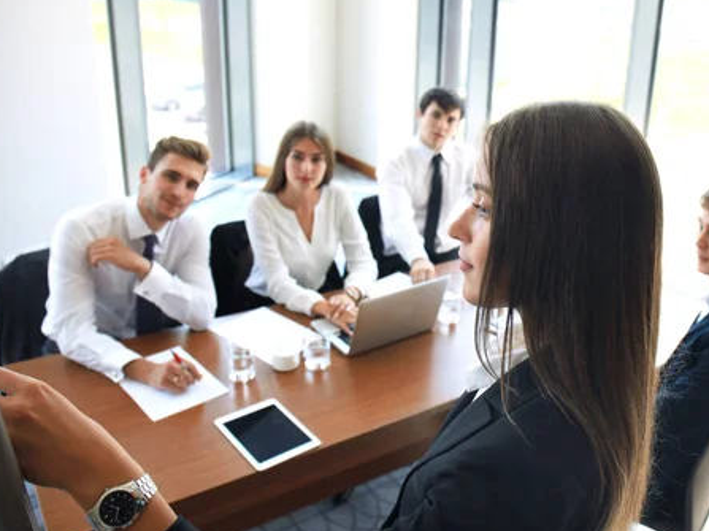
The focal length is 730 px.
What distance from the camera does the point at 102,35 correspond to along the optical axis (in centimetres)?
483

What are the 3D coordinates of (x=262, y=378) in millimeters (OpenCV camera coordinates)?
(-255, 315, 2055)

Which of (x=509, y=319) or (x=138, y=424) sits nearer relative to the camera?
(x=509, y=319)

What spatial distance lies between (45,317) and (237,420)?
89cm

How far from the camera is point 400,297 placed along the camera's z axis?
6.97ft

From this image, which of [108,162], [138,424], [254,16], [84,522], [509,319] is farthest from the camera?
[254,16]

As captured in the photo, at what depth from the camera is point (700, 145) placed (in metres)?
4.28

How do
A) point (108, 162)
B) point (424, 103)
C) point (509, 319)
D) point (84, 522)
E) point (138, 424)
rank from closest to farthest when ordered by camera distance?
point (509, 319) < point (84, 522) < point (138, 424) < point (424, 103) < point (108, 162)

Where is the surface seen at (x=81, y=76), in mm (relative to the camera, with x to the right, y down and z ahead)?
(-1573, -1093, 4310)

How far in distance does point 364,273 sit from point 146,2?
340 centimetres

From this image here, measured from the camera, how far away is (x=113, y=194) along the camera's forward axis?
481 centimetres

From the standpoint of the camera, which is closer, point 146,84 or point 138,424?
point 138,424

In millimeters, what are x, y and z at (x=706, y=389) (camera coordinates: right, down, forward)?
(865, 304, 1734)

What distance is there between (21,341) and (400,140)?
4.35m

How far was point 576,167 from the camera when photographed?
0.88m

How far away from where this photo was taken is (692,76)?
419 cm

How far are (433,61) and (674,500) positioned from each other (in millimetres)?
4654

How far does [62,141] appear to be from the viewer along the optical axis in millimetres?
4300

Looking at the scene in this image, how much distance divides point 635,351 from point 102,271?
1.93 m

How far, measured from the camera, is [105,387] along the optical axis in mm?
2000

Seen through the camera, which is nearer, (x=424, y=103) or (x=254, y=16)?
(x=424, y=103)

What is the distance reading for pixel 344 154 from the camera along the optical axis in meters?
6.93

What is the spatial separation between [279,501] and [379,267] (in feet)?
5.20
